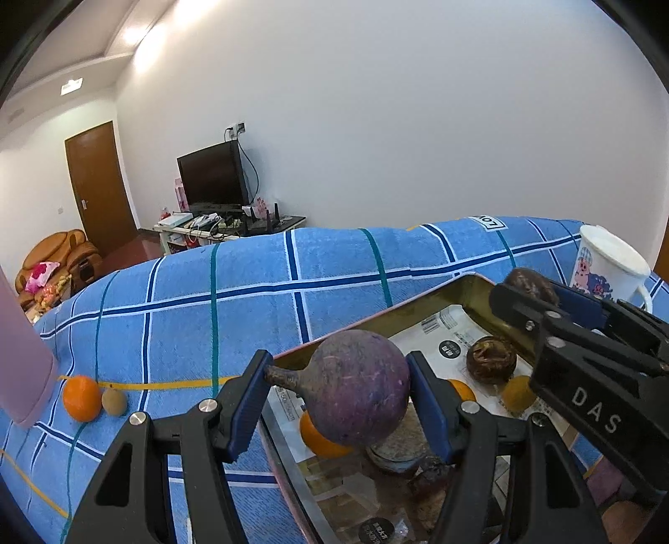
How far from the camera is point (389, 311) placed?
0.174m

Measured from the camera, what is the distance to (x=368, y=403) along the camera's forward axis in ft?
0.272

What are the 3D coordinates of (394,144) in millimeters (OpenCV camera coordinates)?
(258, -640, 1002)

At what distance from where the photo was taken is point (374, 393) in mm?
84

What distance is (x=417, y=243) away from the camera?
0.242 metres

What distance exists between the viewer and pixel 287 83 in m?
1.047

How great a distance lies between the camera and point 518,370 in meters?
0.159

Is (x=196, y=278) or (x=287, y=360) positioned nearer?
(x=287, y=360)

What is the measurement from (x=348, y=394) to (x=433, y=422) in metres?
0.032

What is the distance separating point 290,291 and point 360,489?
164 millimetres

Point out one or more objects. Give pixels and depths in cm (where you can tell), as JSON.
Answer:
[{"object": "small brown fruit", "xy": [113, 401]}, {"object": "pink tumbler", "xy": [21, 364]}, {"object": "gold metal tray", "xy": [418, 312], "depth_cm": 19.5}, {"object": "round purple fruit", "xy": [359, 386], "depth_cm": 8.5}, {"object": "blue checked cloth", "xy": [250, 293], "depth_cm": 21.9}]

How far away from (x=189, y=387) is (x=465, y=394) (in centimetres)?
19.7

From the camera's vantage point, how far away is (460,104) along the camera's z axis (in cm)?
74.8

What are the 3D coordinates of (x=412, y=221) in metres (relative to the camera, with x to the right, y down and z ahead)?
(0.361, -0.322, 1.167)

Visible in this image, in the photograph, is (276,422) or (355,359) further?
(276,422)

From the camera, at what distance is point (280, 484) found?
89 millimetres

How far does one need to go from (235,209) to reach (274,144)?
0.488m

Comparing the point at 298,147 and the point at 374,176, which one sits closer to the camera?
the point at 374,176
